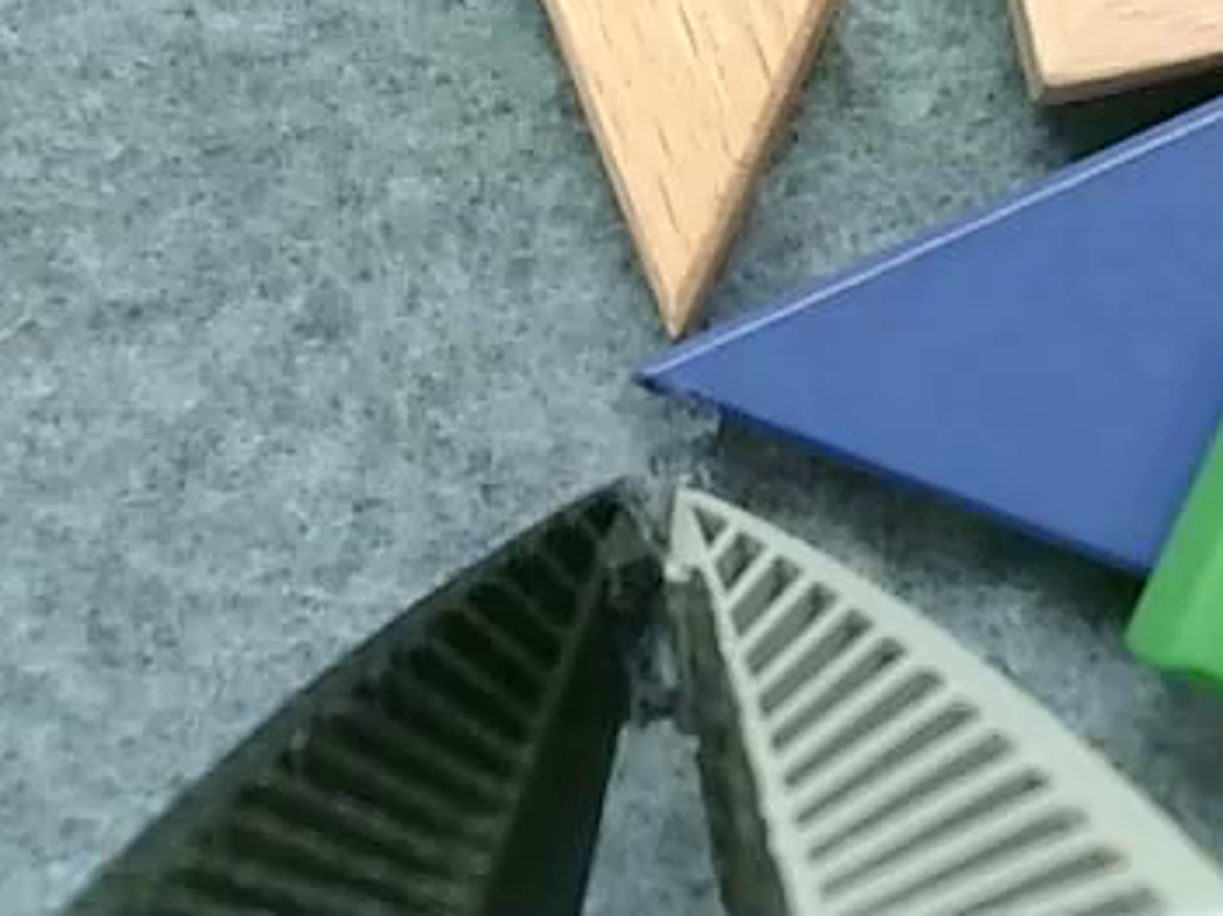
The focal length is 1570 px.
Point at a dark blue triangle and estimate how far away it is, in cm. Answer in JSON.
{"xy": [1081, 322], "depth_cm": 12.6}
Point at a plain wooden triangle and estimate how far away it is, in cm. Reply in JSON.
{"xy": [674, 57], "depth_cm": 13.2}
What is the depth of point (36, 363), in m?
0.142
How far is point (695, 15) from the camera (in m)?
0.132
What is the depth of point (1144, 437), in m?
0.125
